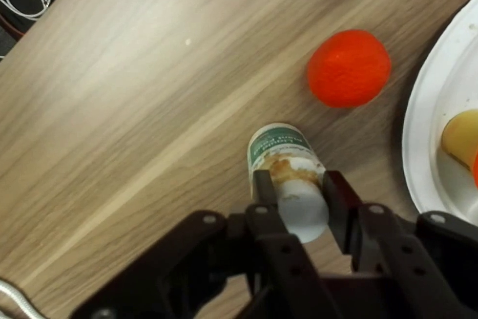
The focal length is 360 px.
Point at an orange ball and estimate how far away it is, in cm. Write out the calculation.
Location: (350, 60)
Edge pixels: (322, 44), (375, 96)
Span in pixels = √((375 − 322)² + (96 − 44)²) = 74 px
True span ≈ 4.1 cm
Depth = focal length × true span ÷ span in pixels = 360 × 4.1 ÷ 74 = 19.9 cm
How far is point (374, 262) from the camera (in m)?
0.106
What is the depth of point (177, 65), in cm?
23.6
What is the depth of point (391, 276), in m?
0.089
